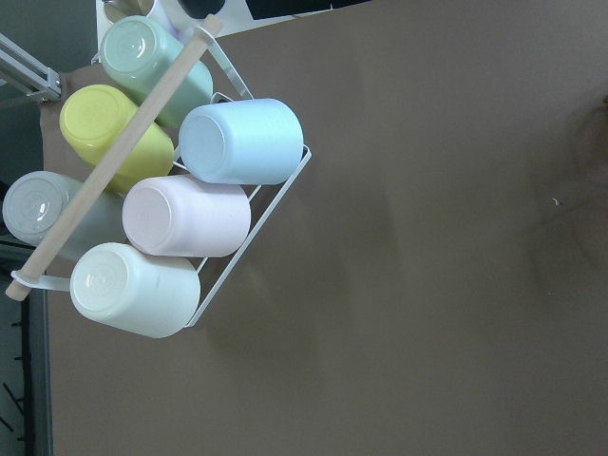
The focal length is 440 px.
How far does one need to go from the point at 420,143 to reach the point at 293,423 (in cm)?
30.8

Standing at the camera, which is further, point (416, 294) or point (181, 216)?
point (416, 294)

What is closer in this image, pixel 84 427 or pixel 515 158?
pixel 515 158

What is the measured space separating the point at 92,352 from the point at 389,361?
316mm

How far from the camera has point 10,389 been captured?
1193mm

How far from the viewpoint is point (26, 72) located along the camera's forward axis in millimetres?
485

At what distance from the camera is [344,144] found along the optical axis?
470mm

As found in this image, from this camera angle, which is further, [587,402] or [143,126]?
[587,402]

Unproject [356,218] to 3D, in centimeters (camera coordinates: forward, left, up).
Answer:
(45.4, -5.4, 1.3)

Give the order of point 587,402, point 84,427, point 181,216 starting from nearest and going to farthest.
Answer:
point 181,216 → point 587,402 → point 84,427

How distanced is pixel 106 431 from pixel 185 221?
28.2 centimetres

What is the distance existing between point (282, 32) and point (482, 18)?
0.712 feet

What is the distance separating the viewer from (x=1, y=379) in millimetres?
1180

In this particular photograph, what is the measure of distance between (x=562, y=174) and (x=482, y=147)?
0.260ft

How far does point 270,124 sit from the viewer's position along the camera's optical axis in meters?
0.347

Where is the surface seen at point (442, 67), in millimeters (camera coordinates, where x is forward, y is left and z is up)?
(467, -146, 172)

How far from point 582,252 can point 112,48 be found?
17.74 inches

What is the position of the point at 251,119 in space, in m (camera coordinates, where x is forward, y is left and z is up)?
(0.336, 0.040, 0.085)

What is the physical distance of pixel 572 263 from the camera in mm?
413

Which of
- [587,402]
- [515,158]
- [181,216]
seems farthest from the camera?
[515,158]

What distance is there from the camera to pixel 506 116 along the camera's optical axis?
0.447 meters

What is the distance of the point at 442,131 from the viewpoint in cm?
45.5

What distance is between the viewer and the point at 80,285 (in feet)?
1.051
